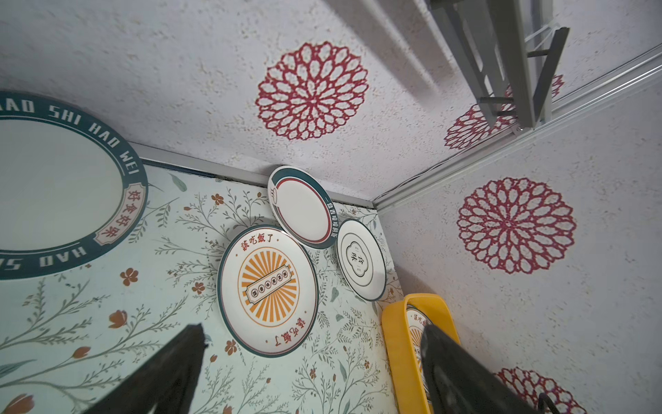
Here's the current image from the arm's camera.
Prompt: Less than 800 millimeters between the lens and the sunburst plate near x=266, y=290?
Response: yes

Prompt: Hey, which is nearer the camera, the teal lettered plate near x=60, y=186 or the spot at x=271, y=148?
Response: the teal lettered plate near x=60, y=186

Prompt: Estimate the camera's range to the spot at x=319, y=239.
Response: around 461 millimeters

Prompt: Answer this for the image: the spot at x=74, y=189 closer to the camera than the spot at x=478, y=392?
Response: no

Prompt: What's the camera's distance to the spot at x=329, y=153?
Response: around 487 millimeters

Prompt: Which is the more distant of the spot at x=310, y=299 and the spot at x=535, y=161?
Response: the spot at x=535, y=161

